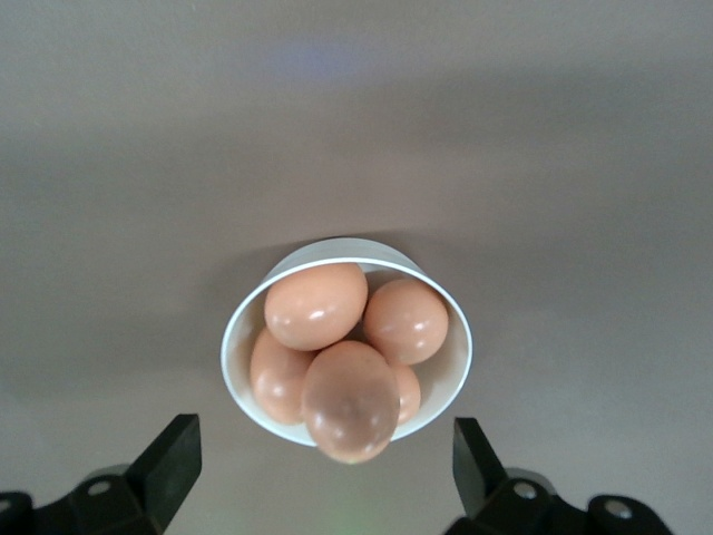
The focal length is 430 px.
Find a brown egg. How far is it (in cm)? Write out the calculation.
Location: (350, 395)
Edges: (350, 341), (350, 463)
Size in the image = 463 - 341 = 122 px
Real size ≈ 5.1 cm
Depth = focal length * real size / size in the image = 430 * 5.1 / 122 = 18.0 cm
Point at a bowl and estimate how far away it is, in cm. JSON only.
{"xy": [441, 373], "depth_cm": 22.8}
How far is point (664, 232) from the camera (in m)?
0.235
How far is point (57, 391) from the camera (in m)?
0.264
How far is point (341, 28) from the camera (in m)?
0.177
